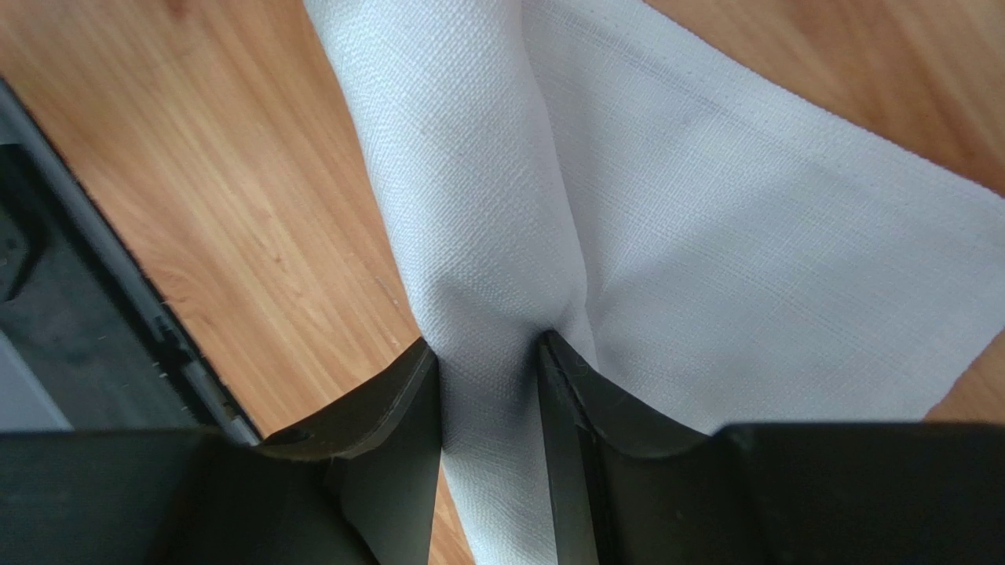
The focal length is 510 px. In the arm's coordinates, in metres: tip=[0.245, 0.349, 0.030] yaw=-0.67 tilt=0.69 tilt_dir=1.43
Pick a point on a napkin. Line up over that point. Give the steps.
Napkin: pixel (707, 236)
Spot straight below the gripper: (513, 320)
Gap right in the picture ≈ 0.054 m
Gap up in the picture ≈ 0.033 m
Picture right, in the arm's axes = (cos(yaw), sin(yaw)) = (cos(-0.67), sin(-0.67)) = (0.784, -0.621)
Picture up, in the arm's axes = (-sin(yaw), cos(yaw)) = (0.621, 0.784)
Move = gap right * picture right + gap up * picture up = 0.054 * (0.784, -0.621) + 0.033 * (0.621, 0.784) = (0.063, -0.008) m
New position = tip + move = (0.245, 0.349) + (0.063, -0.008) = (0.308, 0.341) m
Distance to move = sqrt(0.063^2 + (-0.008)^2) = 0.064 m
Lined up before moving (within 0.02 m)? 0.064 >= 0.02, so no
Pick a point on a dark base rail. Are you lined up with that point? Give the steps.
Dark base rail: pixel (71, 295)
Spot straight below the gripper: (513, 320)
Gap right in the picture ≈ -0.259 m
Gap up in the picture ≈ -0.025 m (measured in the arm's xy plane; from this camera angle, the point appears above the landing spot)
Picture right, in the arm's axes = (cos(yaw), sin(yaw)) = (cos(-0.67), sin(-0.67)) = (0.784, -0.621)
Picture up, in the arm's axes = (-sin(yaw), cos(yaw)) = (0.621, 0.784)
Move = gap right * picture right + gap up * picture up = -0.259 * (0.784, -0.621) + (-0.025) * (0.621, 0.784) = (-0.219, 0.141) m
New position = tip + move = (0.245, 0.349) + (-0.219, 0.141) = (0.026, 0.490) m
Distance to move = sqrt((-0.219)^2 + 0.141^2) = 0.260 m
Lined up (within 0.02 m)? 0.260 >= 0.02, so no
